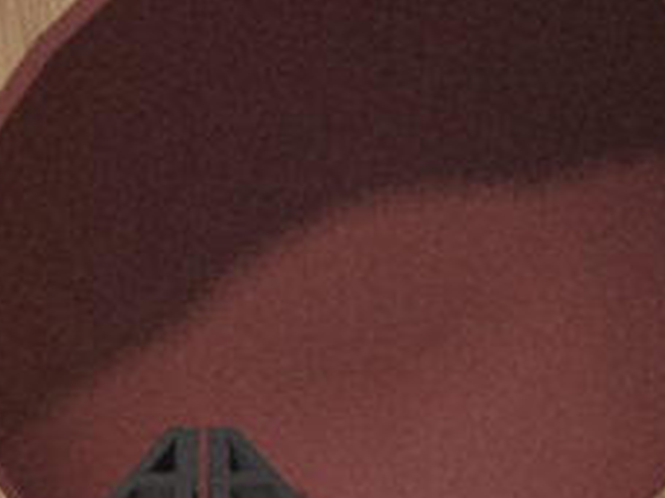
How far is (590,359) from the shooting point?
0.534 ft

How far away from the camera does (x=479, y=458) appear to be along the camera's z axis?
17.1 cm

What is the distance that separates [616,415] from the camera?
0.520ft

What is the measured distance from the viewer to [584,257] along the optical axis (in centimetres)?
15.9

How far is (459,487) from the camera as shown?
170 mm

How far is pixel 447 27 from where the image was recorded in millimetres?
133

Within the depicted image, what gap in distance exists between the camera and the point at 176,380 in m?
0.159

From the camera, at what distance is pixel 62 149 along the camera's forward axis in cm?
11.9
